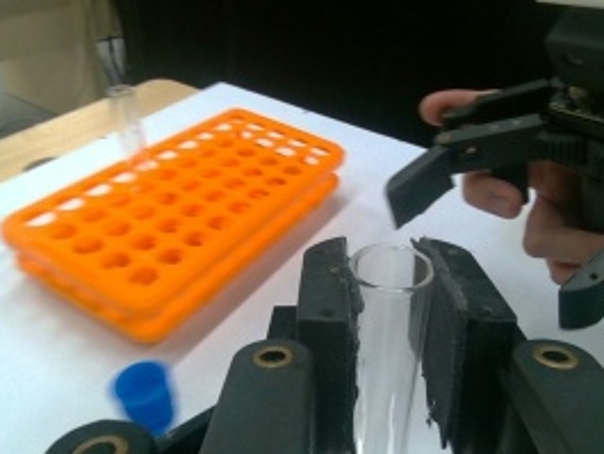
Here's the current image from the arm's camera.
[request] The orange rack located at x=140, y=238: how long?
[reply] 24.4 cm
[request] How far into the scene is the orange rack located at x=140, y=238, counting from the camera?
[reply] 30.9 cm
